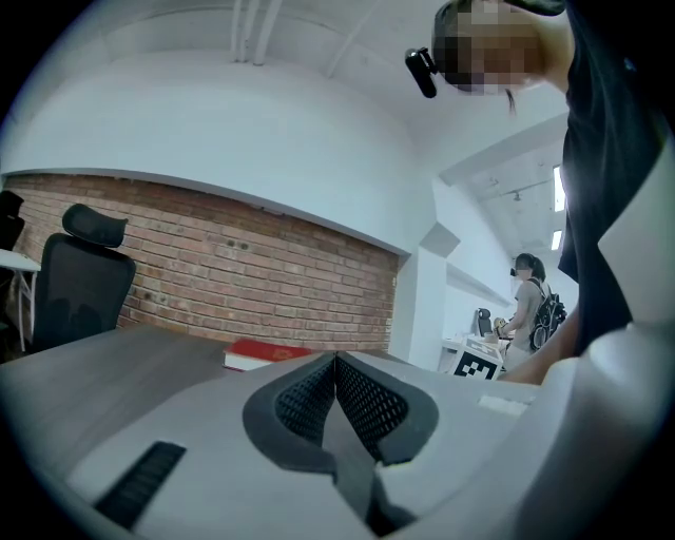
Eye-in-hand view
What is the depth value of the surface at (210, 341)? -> 532 mm
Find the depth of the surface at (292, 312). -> 860 mm
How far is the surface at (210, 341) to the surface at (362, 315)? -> 884 mm
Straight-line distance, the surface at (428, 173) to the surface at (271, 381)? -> 1564 mm
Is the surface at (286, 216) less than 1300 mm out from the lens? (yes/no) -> yes
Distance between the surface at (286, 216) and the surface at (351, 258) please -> 500 mm
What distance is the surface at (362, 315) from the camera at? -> 1065 mm
